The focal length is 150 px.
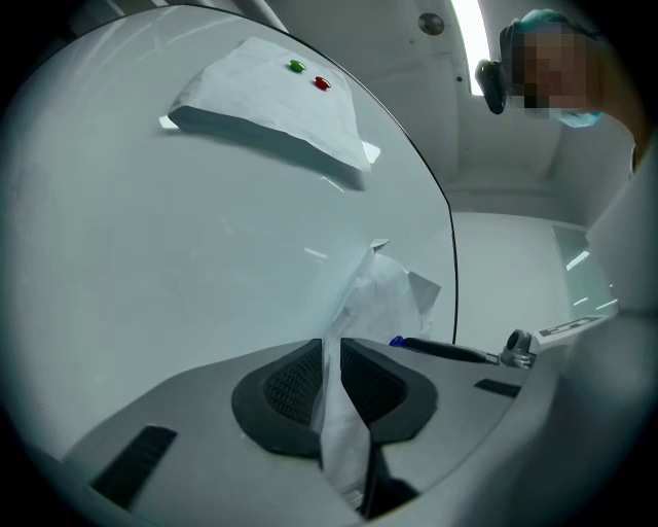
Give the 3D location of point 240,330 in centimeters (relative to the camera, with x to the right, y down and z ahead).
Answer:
(-5.2, 3.9, 7.8)

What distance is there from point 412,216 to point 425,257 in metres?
0.075

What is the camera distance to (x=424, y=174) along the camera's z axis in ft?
1.214

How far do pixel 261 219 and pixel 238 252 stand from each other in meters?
0.027

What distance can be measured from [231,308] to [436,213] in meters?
0.470

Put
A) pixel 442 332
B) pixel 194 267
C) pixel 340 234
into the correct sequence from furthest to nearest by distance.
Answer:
pixel 442 332 > pixel 340 234 > pixel 194 267

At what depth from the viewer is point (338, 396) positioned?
0.347 ft

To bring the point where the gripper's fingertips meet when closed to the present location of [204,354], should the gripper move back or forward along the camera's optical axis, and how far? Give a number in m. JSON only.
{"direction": "back", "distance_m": 0.047}

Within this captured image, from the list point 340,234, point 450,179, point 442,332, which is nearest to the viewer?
point 340,234

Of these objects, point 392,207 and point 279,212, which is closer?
point 279,212

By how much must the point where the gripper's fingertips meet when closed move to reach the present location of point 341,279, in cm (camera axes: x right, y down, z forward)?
(0.2, -4.0, 1.8)

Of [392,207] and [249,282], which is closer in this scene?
[249,282]

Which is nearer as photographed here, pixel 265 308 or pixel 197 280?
pixel 197 280

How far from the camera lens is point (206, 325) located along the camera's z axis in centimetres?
6.7

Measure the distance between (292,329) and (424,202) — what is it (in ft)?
1.189

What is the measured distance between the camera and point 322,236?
0.123 meters

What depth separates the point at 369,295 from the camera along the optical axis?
142 mm

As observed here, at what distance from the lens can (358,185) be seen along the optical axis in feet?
0.536

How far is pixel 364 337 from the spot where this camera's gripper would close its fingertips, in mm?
34

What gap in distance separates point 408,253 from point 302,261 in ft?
0.544

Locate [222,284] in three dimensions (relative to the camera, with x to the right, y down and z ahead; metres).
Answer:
(-0.061, 0.012, 0.077)

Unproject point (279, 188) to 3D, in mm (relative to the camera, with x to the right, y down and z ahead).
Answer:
(-38, -55, 106)

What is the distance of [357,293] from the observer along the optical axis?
0.435 feet

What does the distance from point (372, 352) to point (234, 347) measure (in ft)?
0.263

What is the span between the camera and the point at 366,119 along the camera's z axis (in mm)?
220

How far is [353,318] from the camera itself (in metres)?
0.126

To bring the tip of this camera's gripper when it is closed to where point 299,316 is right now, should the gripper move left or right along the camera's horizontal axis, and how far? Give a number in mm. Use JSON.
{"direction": "left", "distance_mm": 29}
